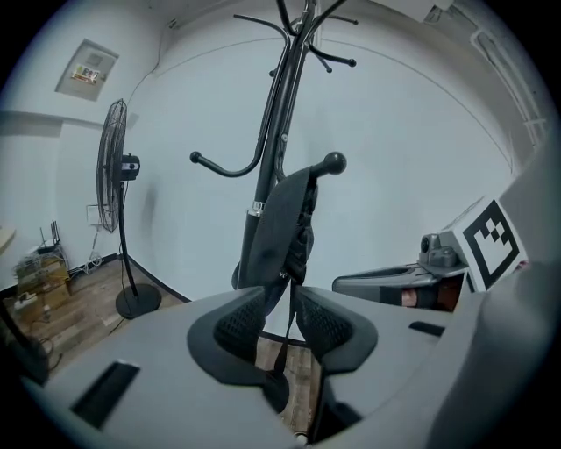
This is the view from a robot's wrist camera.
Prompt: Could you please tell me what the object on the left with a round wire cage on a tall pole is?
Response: It is a black standing fan.

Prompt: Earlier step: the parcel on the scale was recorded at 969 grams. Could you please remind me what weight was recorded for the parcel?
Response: 969 grams

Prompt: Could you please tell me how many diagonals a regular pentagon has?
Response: A regular pentagon has five diagonals.

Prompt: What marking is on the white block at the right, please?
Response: A black and white square fiducial-style pattern

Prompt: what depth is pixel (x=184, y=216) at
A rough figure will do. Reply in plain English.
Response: The depth is 812 millimetres.

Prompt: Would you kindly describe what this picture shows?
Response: A wide-angle view over gripper jaws shows a black coat stand with a dark item hanging from it, in a white-walled room with a standing fan and a wood-look floor.

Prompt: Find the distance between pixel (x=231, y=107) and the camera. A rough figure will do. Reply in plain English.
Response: 638 millimetres from the camera.

